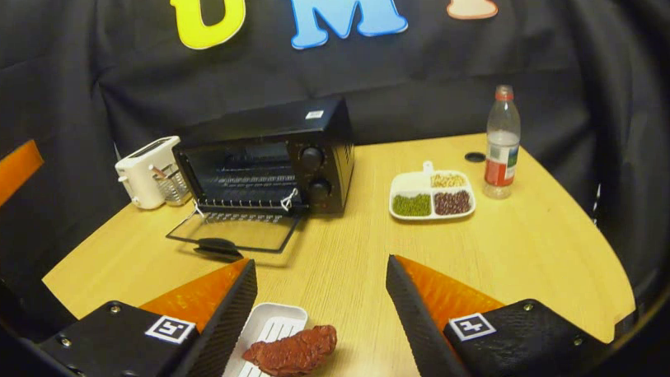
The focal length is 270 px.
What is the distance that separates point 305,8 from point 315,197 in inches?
23.11

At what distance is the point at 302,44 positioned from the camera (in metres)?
0.627

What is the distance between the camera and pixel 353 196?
0.540 m

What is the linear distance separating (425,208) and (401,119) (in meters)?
0.367

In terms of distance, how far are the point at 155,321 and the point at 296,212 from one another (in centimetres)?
41.5

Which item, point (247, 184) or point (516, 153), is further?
point (247, 184)

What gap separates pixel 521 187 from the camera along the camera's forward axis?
16.83 inches

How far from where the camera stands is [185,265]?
41.8 cm

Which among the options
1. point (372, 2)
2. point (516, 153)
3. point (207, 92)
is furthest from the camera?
point (207, 92)

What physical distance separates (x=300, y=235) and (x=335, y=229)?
6.3cm

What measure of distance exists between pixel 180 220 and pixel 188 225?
0.256ft

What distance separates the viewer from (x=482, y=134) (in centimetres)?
67.2

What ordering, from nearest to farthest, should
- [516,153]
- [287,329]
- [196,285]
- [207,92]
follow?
[196,285]
[287,329]
[516,153]
[207,92]

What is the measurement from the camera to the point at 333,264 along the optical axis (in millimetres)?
381

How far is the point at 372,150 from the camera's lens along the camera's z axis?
2.359 feet

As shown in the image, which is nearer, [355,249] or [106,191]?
[355,249]

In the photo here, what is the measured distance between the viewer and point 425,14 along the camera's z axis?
20.73 inches

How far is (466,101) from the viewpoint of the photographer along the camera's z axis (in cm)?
63.5

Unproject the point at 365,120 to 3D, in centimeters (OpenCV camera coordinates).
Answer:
(8.8, -21.5, 71.9)

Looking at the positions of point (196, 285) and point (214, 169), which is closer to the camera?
point (196, 285)

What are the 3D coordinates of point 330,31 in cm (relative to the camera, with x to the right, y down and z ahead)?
(-0.6, -47.7, 59.7)

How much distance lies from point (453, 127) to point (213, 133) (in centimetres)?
62.3

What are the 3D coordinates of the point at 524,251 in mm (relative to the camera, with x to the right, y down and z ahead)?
(272, 114, 301)
